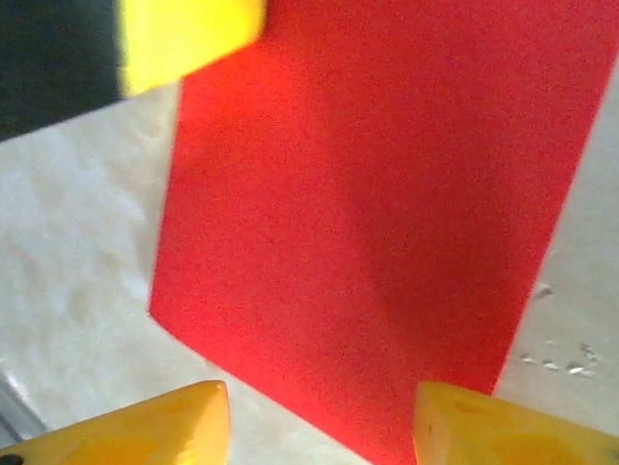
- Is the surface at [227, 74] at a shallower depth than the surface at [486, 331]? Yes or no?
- no
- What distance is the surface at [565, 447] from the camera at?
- 6.7 cm
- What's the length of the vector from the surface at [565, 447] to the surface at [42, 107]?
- 9.8 cm
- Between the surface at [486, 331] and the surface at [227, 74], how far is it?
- 8.5 cm
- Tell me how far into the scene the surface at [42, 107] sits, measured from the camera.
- 8.4 cm
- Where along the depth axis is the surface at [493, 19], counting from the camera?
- 8.3 cm
